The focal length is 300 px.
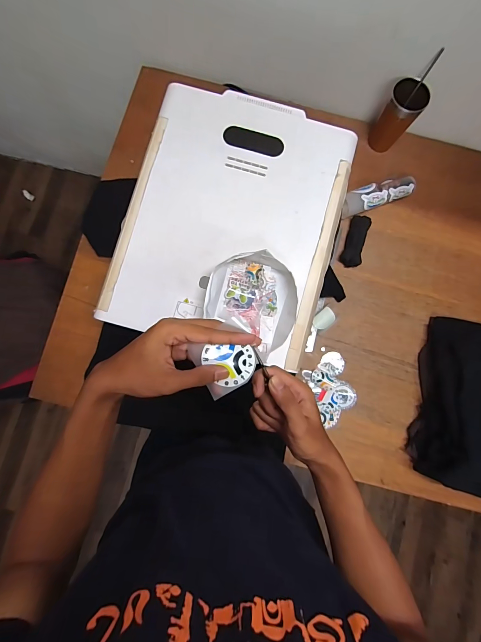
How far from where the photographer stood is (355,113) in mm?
813

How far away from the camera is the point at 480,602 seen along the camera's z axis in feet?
4.685

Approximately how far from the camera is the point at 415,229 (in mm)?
786

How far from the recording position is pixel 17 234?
1531 mm

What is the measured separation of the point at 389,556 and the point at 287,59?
1114 millimetres

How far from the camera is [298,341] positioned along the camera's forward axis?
22.75 inches

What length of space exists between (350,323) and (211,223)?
0.414m

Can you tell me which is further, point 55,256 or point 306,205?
point 55,256

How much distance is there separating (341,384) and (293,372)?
20.9 cm

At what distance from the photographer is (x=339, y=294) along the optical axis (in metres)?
0.746

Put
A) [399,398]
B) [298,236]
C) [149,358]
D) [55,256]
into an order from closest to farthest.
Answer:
[149,358] → [298,236] → [399,398] → [55,256]

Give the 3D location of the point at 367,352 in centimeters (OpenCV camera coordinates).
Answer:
(31.5, 7.7, 75.3)

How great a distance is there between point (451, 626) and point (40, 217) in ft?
9.250

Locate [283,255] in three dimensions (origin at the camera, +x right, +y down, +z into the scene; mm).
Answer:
(81, -124, 580)

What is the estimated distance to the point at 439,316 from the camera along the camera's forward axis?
745 mm

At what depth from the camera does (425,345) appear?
2.437ft

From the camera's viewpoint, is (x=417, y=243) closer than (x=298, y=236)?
No

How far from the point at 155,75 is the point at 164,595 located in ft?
3.576

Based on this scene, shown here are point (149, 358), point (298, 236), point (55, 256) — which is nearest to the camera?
point (149, 358)

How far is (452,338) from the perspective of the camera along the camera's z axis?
0.690m

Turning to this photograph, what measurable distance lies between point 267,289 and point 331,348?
271 millimetres

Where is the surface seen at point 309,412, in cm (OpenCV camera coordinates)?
(8.1, 10.7, 35.5)

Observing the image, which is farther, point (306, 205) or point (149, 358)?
point (306, 205)
